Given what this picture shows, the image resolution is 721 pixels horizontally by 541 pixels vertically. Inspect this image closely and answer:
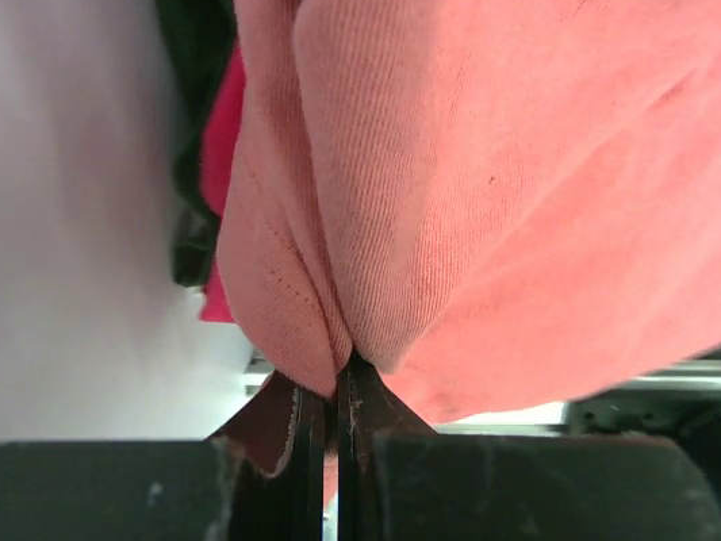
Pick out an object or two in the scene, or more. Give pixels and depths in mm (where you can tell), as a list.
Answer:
- salmon cloth [516,162]
- magenta-pink shirt [219,134]: 184 mm

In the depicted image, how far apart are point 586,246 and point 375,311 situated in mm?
103

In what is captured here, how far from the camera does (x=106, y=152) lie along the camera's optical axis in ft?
0.479

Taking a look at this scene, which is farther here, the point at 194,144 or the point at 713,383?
the point at 713,383

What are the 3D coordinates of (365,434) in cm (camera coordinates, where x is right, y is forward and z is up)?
(0.1, 8.0, -2.5)

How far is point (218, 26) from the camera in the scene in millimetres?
190

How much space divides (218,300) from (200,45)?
97mm

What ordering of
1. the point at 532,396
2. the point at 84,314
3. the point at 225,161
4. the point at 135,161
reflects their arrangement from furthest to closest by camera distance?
the point at 532,396
the point at 225,161
the point at 135,161
the point at 84,314

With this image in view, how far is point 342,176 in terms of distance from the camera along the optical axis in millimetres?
108

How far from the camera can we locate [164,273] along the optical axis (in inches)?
7.74

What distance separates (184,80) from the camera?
0.201 metres

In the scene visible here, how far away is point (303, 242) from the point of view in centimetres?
11.1

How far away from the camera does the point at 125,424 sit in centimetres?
16.3

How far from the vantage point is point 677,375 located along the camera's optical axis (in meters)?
0.361

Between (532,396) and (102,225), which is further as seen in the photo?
(532,396)

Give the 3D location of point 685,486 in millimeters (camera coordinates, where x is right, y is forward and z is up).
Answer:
(20, 33, -13)

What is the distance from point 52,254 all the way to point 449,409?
0.139 metres

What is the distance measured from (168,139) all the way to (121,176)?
0.045 metres
